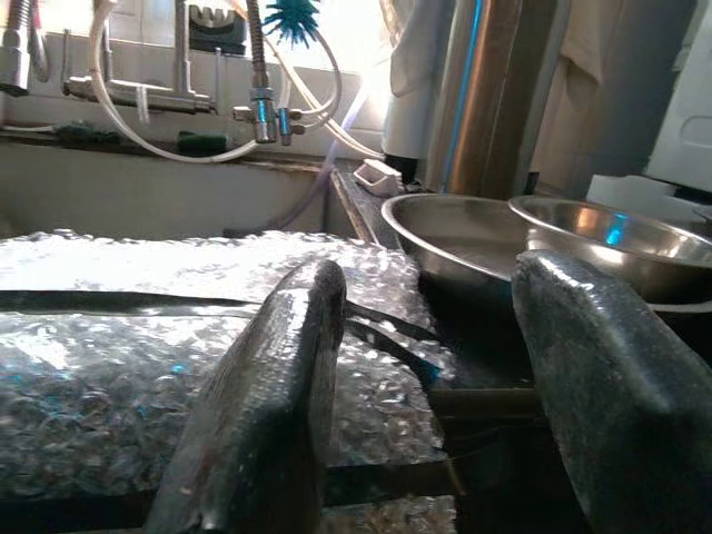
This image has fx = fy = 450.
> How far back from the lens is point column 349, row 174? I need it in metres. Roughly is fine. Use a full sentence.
Relative to the camera, point column 349, row 174 sits at a depth of 0.54 m.
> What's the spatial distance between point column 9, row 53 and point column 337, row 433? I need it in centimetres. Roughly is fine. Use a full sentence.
The actual distance between point column 9, row 53 and point column 337, row 433 is close to 43 cm.
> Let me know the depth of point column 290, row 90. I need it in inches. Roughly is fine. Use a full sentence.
From the lens, point column 290, row 90 is about 24 in away.
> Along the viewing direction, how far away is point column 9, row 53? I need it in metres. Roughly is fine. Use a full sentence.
Relative to the camera, point column 9, row 53 sits at a depth of 0.37 m.
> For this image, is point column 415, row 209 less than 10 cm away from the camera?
no
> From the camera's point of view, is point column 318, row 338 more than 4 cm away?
yes
